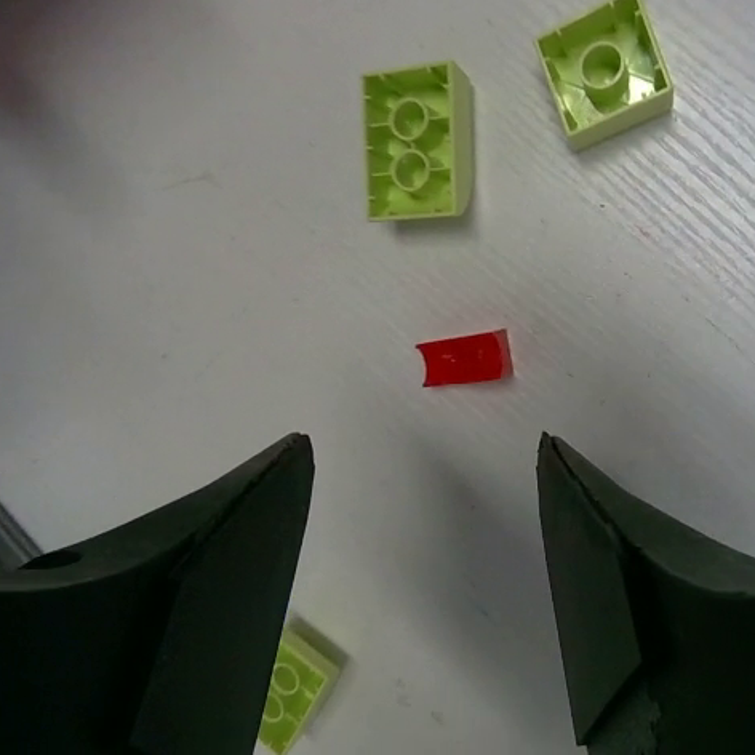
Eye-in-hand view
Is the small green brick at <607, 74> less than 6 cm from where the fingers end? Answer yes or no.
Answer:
No
